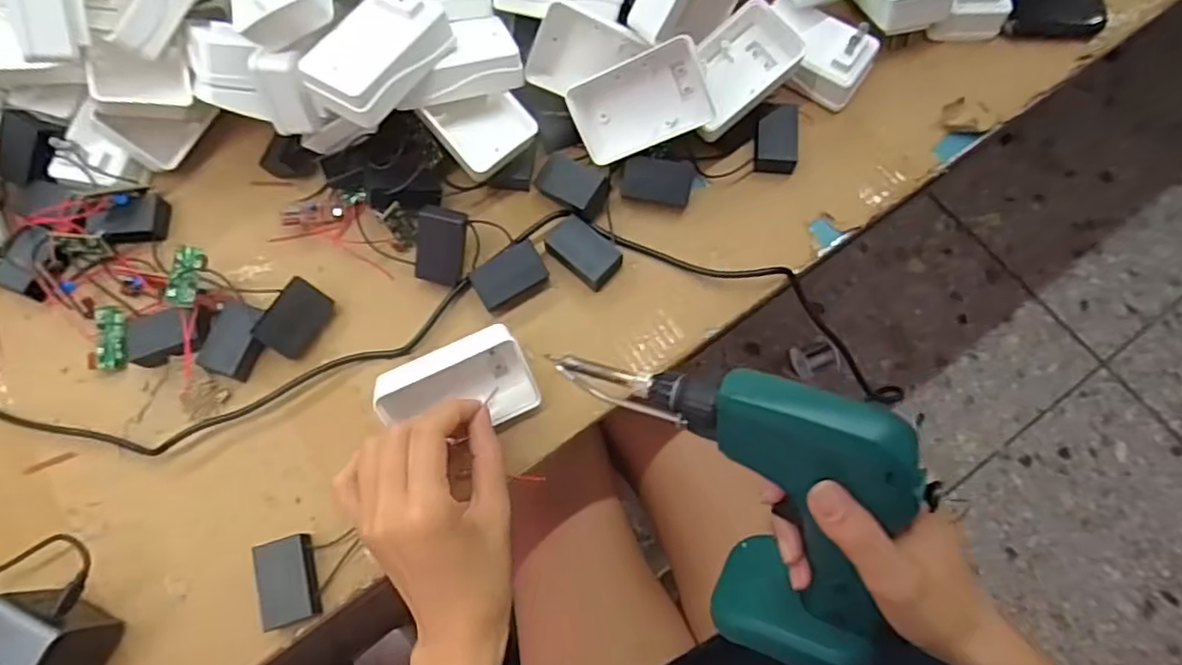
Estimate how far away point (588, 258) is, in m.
0.437
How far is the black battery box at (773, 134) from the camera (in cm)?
47.1
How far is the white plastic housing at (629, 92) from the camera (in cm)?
43.2
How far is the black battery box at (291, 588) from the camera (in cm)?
38.4
